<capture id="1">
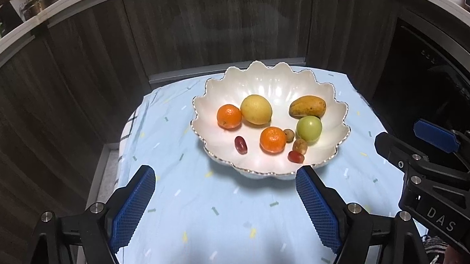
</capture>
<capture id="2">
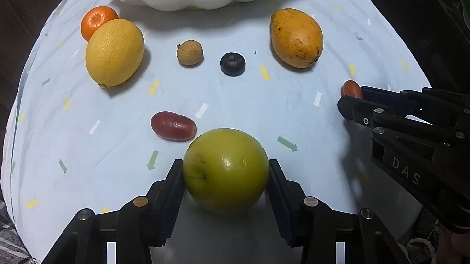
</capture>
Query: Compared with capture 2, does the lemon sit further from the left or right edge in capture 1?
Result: Left.
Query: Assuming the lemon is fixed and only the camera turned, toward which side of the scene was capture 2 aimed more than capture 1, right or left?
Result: Right.
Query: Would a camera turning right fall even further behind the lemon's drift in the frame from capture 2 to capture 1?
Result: No.
